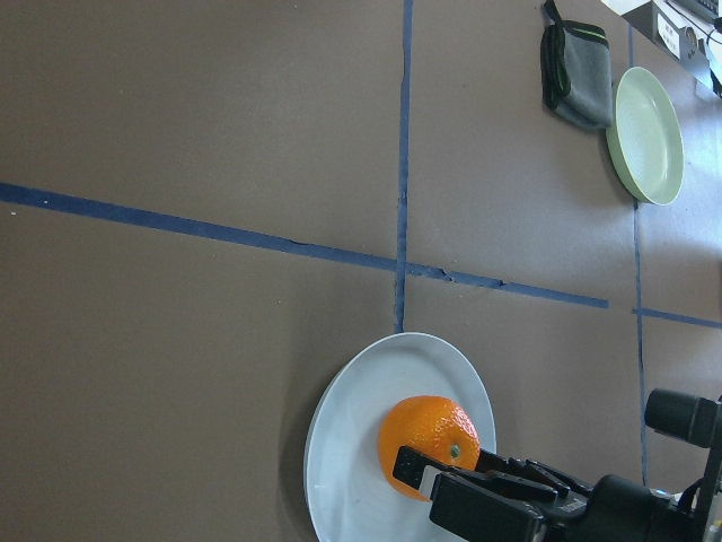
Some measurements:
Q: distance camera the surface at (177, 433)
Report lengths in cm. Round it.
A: 32
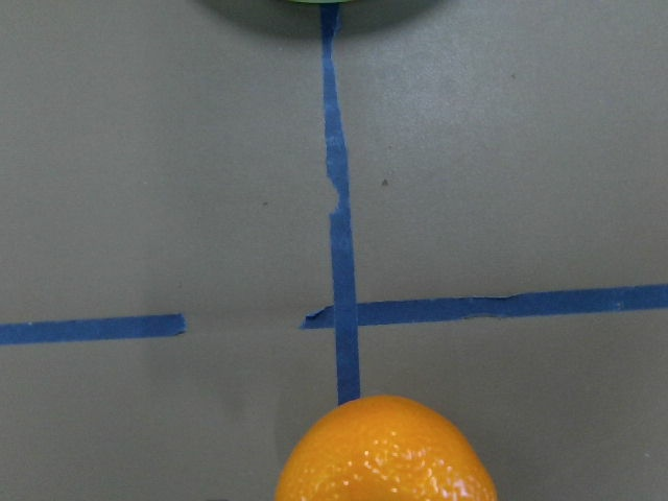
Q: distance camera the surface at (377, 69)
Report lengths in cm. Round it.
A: 22
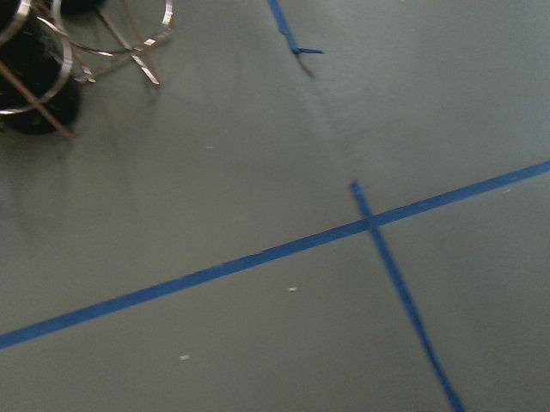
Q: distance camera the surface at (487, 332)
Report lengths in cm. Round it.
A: 34
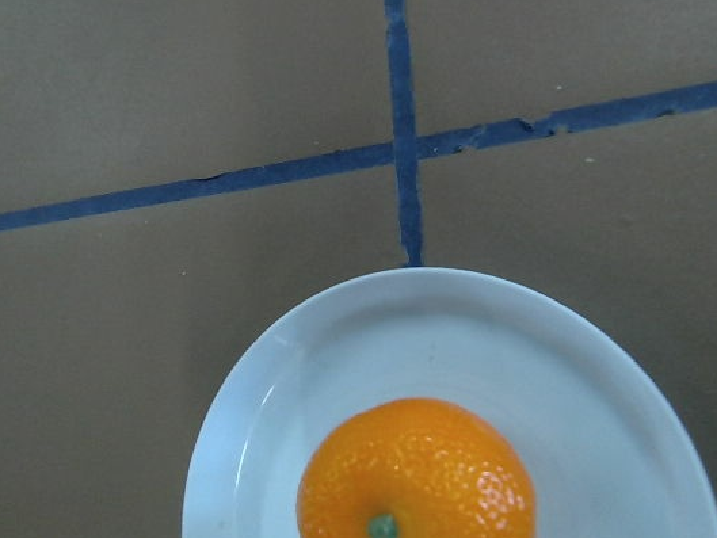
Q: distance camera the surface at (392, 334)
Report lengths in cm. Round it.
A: 24
